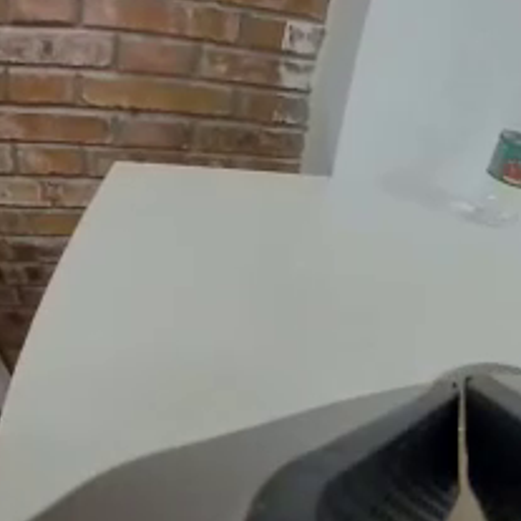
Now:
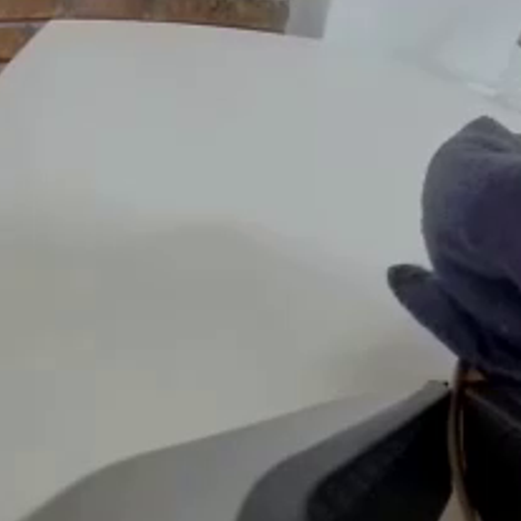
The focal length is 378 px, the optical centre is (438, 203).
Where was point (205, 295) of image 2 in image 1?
[259, 380]
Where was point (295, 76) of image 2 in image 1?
[312, 213]
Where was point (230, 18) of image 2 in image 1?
[255, 149]
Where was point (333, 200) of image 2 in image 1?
[342, 313]
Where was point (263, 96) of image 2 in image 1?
[289, 233]
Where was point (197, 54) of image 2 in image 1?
[237, 196]
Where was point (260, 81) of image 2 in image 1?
[286, 220]
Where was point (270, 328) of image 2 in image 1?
[301, 401]
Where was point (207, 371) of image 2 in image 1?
[263, 426]
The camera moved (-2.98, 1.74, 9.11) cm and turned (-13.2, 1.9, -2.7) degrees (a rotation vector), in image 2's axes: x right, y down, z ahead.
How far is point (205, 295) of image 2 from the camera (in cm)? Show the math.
In image 1: (259, 380)
Lens distortion: too large to triangulate
Estimated depth ≈ 13.3 cm
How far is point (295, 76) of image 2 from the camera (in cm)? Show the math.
In image 1: (312, 213)
Lens distortion: too large to triangulate
Estimated depth ≈ 28.5 cm
